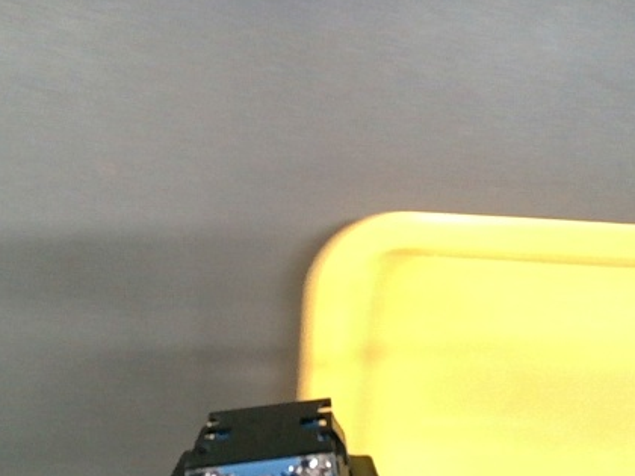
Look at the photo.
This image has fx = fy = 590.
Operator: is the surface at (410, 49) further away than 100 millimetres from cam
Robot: Yes
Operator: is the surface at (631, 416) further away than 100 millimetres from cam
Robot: Yes
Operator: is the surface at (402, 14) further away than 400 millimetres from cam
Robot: No
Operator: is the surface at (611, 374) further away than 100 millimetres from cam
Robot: Yes
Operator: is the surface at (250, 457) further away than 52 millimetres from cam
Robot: Yes
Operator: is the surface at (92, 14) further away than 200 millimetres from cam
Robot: Yes
